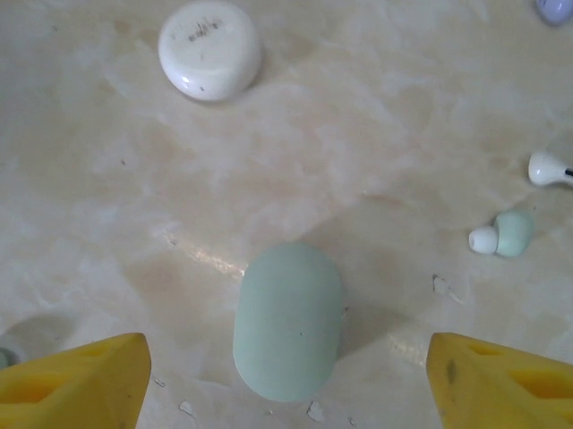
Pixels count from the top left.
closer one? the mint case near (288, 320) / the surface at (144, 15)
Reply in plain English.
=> That would be the mint case near (288, 320).
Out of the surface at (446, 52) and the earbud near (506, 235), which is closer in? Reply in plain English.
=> It looks like the earbud near (506, 235) is nearer.
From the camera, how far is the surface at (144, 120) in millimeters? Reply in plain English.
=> It's roughly 176 millimetres from the lens.
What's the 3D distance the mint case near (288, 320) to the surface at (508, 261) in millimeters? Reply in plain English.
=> Roughly 104 millimetres.
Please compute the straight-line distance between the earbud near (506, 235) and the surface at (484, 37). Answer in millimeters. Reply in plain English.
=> Somewhere around 106 millimetres.
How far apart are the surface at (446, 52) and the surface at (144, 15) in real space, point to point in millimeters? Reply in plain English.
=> They're about 161 millimetres apart.
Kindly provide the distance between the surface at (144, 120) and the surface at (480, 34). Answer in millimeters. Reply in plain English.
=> About 179 millimetres, straight-line.
